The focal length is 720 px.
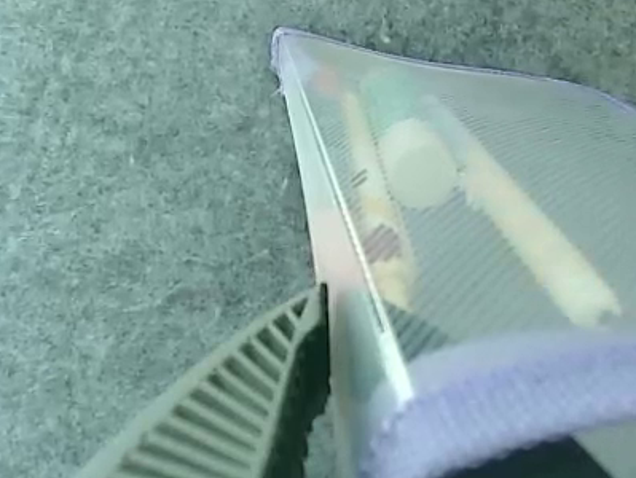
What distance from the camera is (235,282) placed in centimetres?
30.1

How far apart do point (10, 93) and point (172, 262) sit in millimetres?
88

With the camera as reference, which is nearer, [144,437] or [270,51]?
[144,437]

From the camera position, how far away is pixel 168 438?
0.099m

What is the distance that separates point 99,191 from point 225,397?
0.200 meters

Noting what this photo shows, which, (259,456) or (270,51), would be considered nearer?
(259,456)

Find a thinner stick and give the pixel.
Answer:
(375,206)

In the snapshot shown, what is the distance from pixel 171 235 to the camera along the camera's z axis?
0.294 m

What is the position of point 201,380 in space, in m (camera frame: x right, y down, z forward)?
(-0.017, 0.020, 0.110)

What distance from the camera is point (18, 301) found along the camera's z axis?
28.9cm

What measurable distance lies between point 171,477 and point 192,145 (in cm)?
21.4

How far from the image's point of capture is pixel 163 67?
0.945 ft

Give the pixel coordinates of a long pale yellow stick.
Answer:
[534, 230]

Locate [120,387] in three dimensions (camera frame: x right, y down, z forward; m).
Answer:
(-0.078, 0.058, 0.300)

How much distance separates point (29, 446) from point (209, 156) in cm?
13.0

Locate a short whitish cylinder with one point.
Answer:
(415,158)

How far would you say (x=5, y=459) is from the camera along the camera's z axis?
0.294m

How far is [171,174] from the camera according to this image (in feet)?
0.961

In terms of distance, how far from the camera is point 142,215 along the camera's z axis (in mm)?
292
